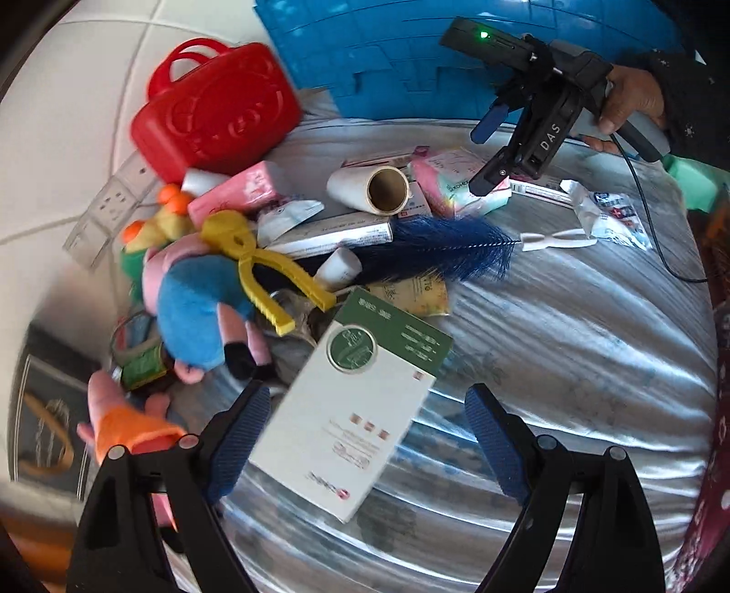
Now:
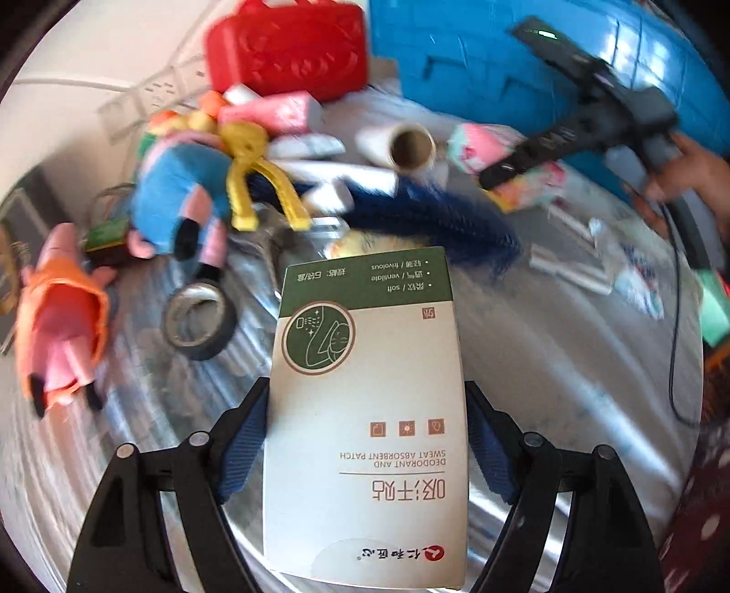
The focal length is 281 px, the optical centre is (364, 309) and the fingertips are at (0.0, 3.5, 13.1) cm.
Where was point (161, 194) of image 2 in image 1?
[189, 325]
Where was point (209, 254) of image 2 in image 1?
[256, 356]
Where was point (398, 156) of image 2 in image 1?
[380, 203]
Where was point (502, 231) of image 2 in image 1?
[491, 232]
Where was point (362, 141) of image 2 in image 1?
[334, 190]
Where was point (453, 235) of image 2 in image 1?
[455, 254]
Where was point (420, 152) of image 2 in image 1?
[398, 190]
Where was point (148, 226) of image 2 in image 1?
[190, 355]
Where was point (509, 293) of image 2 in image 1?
[516, 286]
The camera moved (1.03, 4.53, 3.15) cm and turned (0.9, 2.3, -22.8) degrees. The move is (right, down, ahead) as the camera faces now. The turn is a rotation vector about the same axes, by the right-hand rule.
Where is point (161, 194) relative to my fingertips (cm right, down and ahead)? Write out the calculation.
Same point in image 1: (189, 325)
Lens distortion: too large to triangulate
Estimated depth ≈ 16.0 cm
Right of the camera ≈ -15.5 cm
Down from the camera ≈ -8.8 cm
From the fingertips = (right, down, depth) - fingertips = (-15.5, -8.8, 16.0) - (0.0, 3.5, 13.1) = (-15.5, -12.3, 2.9) cm
Would closing now pinch that exact spot? no
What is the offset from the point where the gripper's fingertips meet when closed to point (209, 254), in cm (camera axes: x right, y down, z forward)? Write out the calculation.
Same point in image 1: (256, 356)
Lens distortion: too large to triangulate
Estimated depth ≈ 19.3 cm
Right of the camera ≈ -12.1 cm
Down from the camera ≈ -4.2 cm
From the fingertips = (right, down, depth) - fingertips = (-12.1, -4.2, 19.3) - (0.0, 3.5, 13.1) = (-12.1, -7.7, 6.2) cm
Would closing now pinch that exact spot? no
